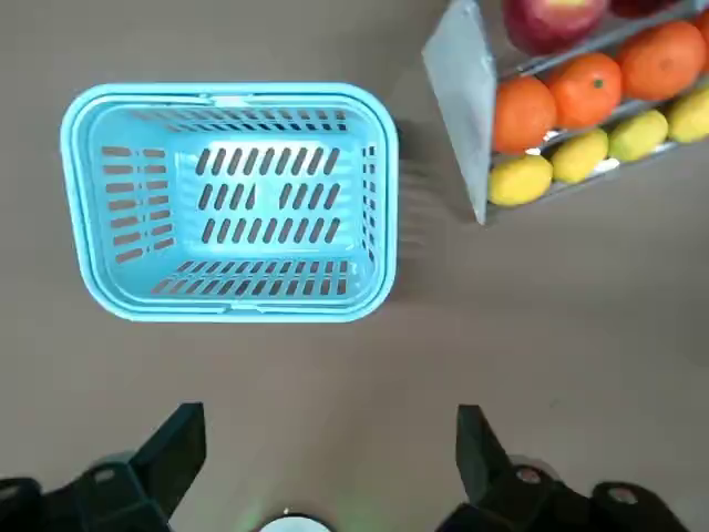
From the fingertips, how would one move along the gripper's axes to arrive at the basket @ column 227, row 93? 11.6cm to the left, then 18.5cm up, then 26.7cm forward
